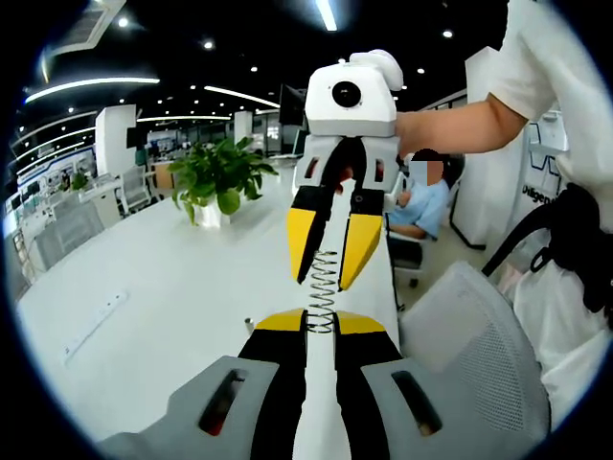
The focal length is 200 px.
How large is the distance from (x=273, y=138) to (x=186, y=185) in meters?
5.750

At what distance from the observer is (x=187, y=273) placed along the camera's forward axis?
410 millimetres

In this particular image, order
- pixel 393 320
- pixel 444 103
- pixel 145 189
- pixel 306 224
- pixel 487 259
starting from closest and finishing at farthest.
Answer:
pixel 306 224
pixel 393 320
pixel 487 259
pixel 145 189
pixel 444 103

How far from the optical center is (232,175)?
56.6 cm

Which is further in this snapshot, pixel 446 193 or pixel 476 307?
pixel 446 193

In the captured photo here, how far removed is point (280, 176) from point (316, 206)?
137.8 centimetres

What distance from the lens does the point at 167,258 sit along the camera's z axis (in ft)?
1.491

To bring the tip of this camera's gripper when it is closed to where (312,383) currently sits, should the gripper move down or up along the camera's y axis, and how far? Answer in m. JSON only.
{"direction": "down", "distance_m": 0.161}

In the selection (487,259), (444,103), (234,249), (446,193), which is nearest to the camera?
(234,249)

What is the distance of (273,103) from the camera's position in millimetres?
5362

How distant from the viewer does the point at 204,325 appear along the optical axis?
0.943ft

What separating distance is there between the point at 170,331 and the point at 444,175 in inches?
50.30

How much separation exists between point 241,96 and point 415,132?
6.208 metres

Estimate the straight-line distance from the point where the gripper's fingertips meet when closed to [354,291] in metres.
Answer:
0.304

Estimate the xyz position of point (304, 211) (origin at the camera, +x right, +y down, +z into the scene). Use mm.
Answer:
(-8, -9, 140)

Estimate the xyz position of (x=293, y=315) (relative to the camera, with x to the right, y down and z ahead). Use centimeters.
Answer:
(-1.2, 4.8, 9.8)

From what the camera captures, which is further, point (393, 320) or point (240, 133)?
point (240, 133)

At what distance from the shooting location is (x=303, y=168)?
0.526 feet

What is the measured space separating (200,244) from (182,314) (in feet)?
0.908

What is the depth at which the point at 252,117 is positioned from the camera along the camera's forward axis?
5408 millimetres

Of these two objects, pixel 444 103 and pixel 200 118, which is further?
pixel 200 118

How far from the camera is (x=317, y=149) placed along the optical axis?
167 mm

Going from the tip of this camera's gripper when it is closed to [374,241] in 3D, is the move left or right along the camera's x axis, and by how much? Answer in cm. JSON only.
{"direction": "right", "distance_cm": 3.3}

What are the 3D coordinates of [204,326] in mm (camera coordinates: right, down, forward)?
(-197, 180, 285)

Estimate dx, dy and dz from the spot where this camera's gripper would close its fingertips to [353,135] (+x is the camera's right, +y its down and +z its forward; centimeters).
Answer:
(2.9, -13.5, 4.7)

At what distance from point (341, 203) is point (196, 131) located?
21.538 ft

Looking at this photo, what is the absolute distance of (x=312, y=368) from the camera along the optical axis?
0.785ft
